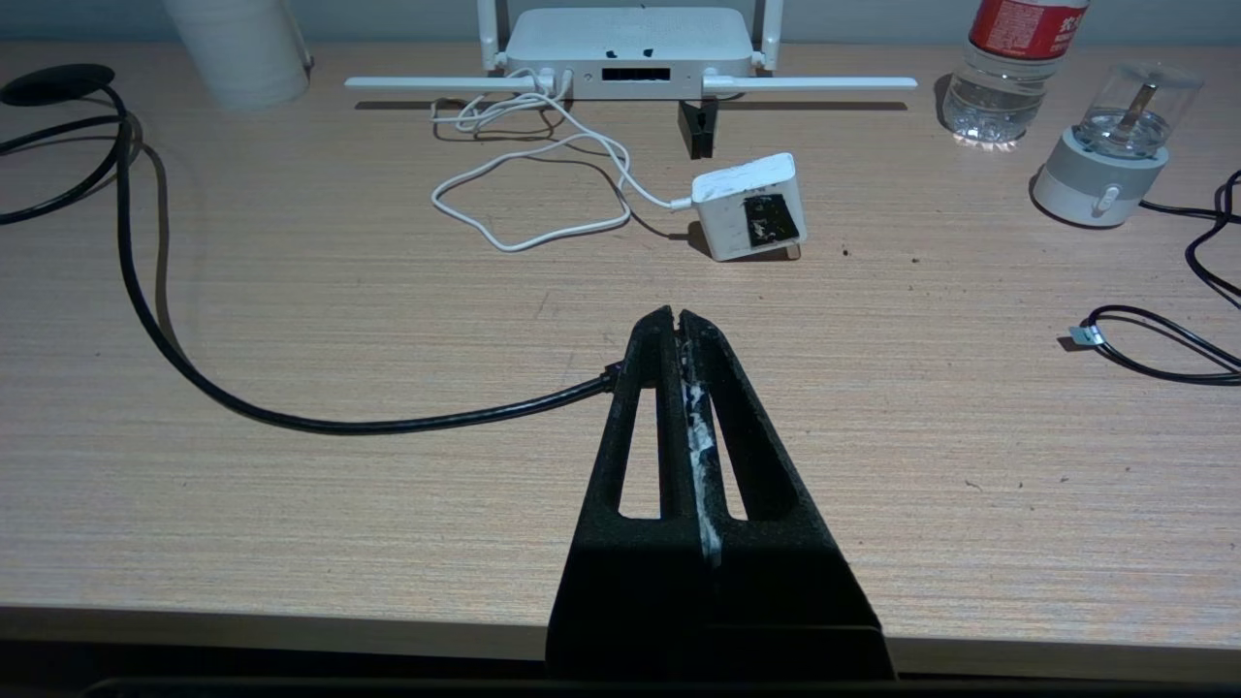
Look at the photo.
> Adding atmospheric haze in post, where far objects fade toward gray, which of the adapter or the router would keep more of its original color?
the adapter
> Would `dist(the router) < dist(the adapter)` evaluate to true, with dist measured from the camera?
no
